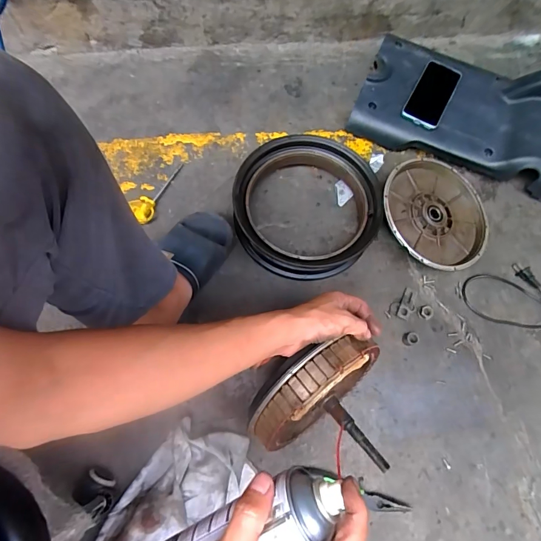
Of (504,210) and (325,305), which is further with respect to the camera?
(504,210)

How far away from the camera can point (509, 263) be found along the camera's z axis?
0.697m

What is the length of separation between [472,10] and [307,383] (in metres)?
0.852

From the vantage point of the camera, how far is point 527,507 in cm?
58.6

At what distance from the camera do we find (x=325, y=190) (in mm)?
734

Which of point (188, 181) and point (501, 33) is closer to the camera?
point (188, 181)

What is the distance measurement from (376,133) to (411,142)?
7.2 centimetres

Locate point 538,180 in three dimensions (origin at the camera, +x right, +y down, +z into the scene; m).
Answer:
(0.501, -0.168, 0.683)

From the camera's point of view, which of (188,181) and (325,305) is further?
(188,181)

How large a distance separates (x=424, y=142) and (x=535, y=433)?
557 millimetres

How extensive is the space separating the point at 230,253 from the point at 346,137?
0.352 metres

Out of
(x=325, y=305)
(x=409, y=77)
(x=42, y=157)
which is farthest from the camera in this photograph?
(x=409, y=77)

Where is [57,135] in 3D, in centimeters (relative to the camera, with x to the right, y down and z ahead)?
(-13.1, -8.3, 22.4)

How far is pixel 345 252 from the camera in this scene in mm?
638

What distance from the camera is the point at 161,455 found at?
0.570 m

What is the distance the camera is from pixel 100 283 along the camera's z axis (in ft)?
1.169

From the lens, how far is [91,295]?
35.6 cm

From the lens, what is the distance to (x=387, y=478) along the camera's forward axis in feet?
1.949

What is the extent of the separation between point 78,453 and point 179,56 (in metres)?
0.791

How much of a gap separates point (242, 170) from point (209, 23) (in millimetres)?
348

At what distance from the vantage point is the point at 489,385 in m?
0.633

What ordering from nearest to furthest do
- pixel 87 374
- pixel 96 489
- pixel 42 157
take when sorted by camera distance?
pixel 42 157, pixel 87 374, pixel 96 489

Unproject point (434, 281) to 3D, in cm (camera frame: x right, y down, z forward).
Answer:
(31.0, 2.0, 68.9)
